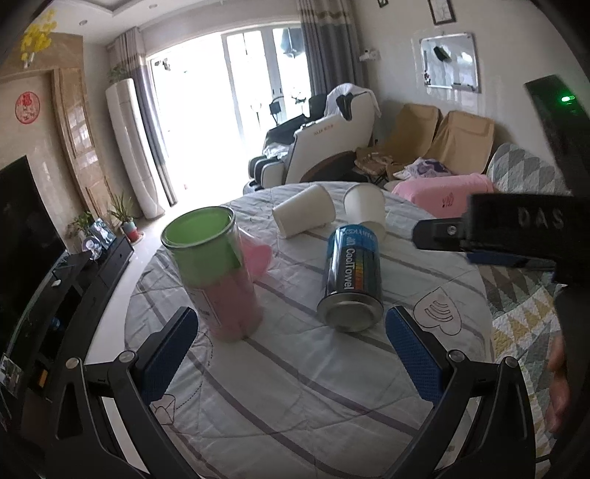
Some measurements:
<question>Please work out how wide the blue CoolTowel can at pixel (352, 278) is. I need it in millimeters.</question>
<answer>approximately 55 mm</answer>
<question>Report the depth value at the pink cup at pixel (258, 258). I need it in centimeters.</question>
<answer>approximately 28.4 cm</answer>
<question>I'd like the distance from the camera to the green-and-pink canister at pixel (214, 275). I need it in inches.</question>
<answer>approximately 6.9 in</answer>
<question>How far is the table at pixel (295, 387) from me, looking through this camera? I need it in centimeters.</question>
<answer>approximately 17.1 cm</answer>
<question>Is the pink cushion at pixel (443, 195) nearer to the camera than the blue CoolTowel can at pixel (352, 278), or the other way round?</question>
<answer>the blue CoolTowel can</answer>
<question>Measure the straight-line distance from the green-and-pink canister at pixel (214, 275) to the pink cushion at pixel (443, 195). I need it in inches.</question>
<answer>approximately 36.7 in</answer>
